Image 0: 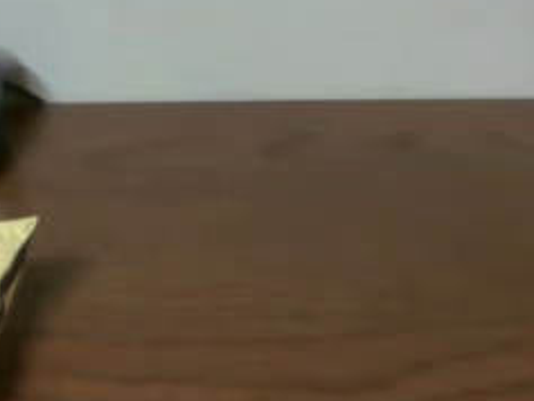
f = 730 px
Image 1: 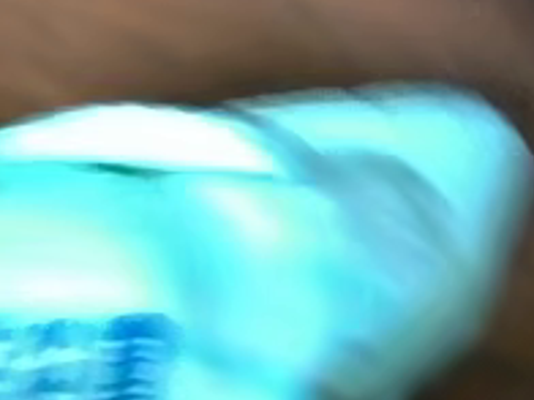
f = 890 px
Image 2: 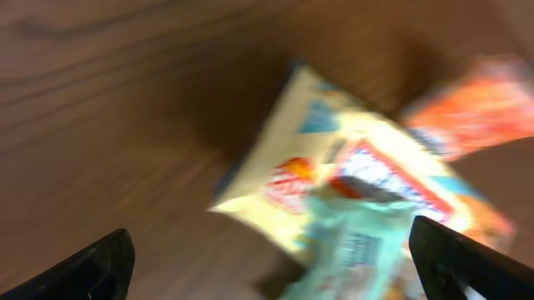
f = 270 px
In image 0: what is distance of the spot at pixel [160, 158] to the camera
0.523 m

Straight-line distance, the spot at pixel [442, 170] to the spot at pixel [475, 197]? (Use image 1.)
0.005 m

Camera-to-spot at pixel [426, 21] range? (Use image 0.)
0.578 m

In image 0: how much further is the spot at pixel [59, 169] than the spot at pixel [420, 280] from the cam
0.119 m

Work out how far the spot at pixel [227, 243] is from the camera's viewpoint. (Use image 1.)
0.078 m

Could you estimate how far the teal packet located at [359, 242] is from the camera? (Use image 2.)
0.195 m

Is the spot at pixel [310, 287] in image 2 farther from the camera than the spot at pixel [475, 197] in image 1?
yes

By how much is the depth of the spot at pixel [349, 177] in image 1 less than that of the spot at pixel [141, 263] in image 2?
0.106 m

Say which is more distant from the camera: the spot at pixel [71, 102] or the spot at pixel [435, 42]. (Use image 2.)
the spot at pixel [435, 42]

